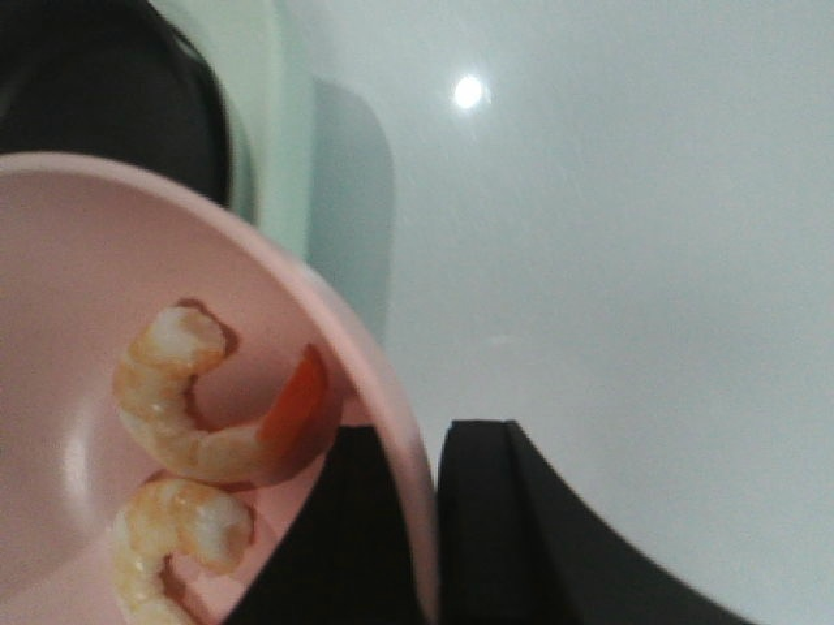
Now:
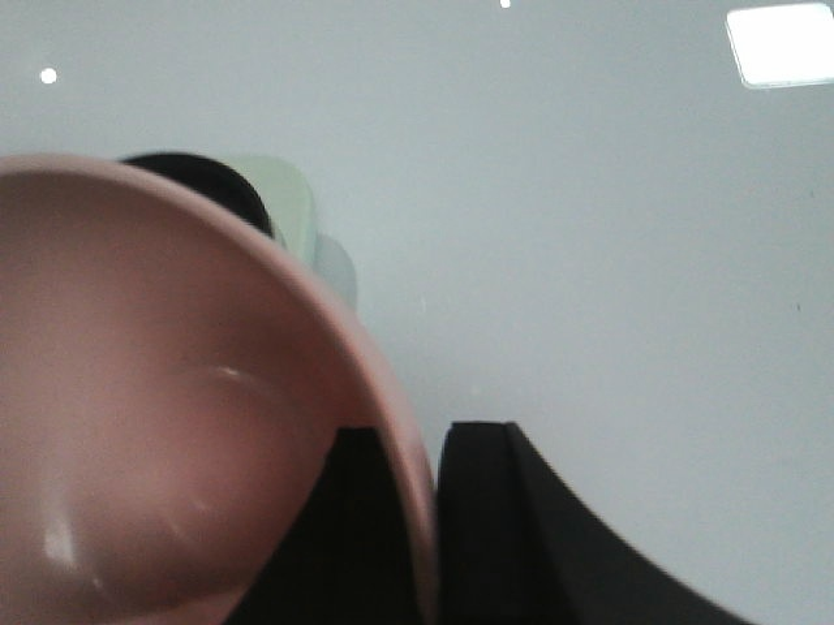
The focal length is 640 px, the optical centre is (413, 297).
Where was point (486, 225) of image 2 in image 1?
[612, 63]
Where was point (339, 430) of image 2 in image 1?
on the gripper
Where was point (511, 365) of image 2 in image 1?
[631, 334]
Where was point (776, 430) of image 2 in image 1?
out of view
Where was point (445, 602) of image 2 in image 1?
on the gripper
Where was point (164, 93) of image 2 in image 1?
out of view
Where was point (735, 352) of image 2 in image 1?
out of view
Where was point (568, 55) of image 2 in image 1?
out of view
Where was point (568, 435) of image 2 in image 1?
[722, 471]
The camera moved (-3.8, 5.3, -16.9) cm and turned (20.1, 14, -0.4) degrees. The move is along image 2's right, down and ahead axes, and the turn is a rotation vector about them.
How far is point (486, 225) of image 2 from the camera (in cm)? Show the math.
In image 1: (612, 63)
Lens distortion: small
Without the rotation = (612, 63) rotated by (-20.1, -14, 0.4) degrees = (442, 303)
Parallax in y = 303 - 225 = 78 px
Pixels from centre = 303 - 297 = 6 px
Depth = (focal length * move down - pixels from centre * move ahead) / parallax = (640 * 5.3 - 6 * (-16.9)) / 78 = (3392 - (-101.4)) / 78 = 3493.4 / 78 = 44.8 cm
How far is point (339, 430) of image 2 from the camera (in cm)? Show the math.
In image 1: it moves with the camera, so can't triangulate
Depth ~ 10.7 cm
